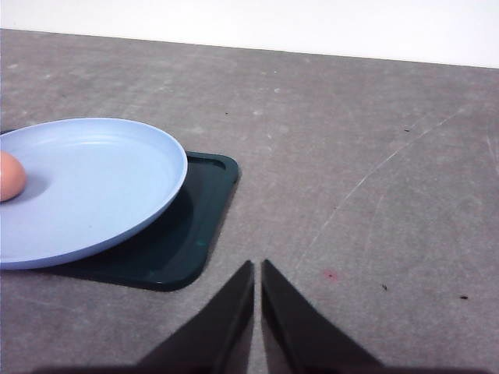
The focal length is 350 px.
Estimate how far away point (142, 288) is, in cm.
23.9
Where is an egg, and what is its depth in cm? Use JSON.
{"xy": [12, 174], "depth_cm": 28.1}
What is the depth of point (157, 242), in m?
0.27
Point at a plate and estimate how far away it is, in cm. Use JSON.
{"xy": [104, 175], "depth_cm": 32.4}
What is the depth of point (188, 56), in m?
0.63
